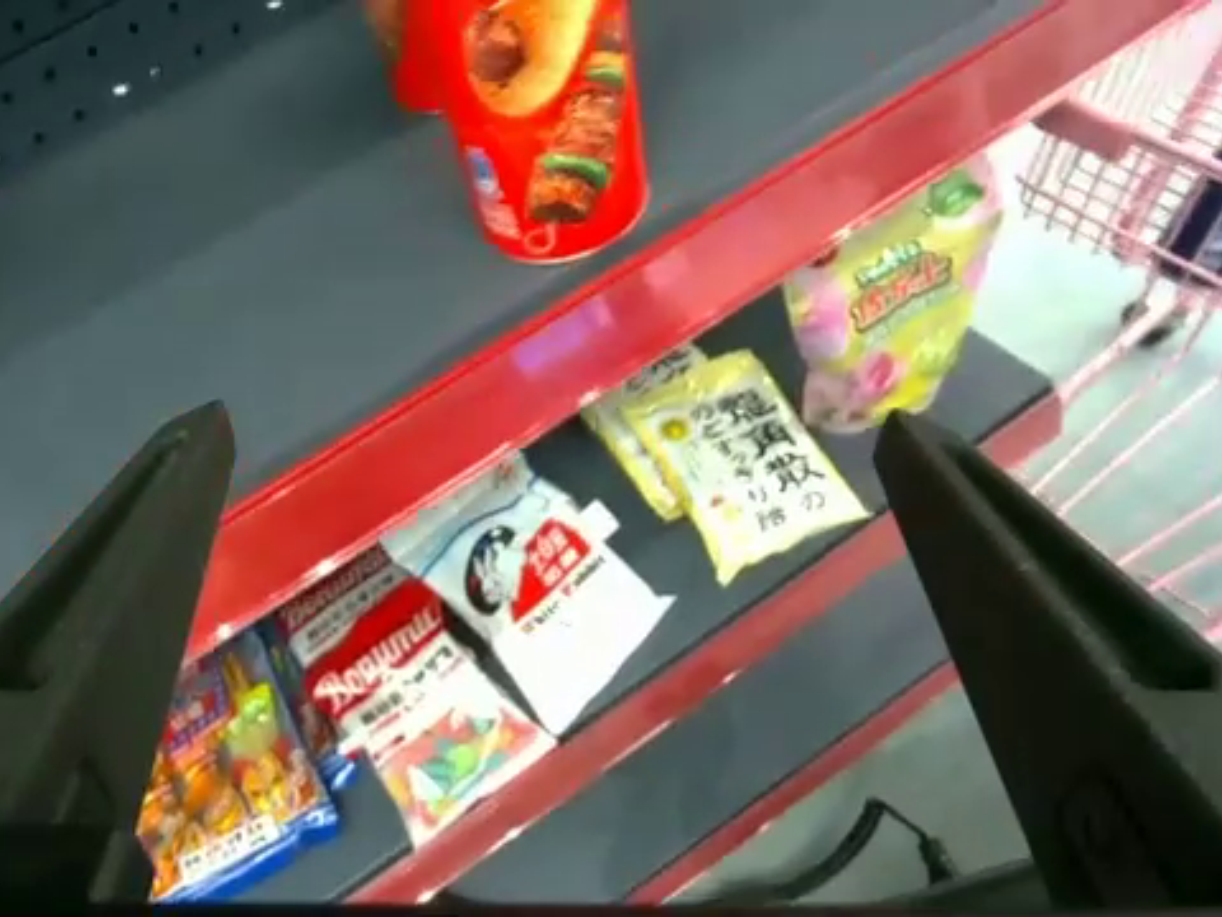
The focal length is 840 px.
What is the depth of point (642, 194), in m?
0.305
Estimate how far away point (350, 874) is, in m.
0.601
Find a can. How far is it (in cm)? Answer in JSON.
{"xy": [535, 54], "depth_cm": 24.4}
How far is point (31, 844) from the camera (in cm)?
6.3
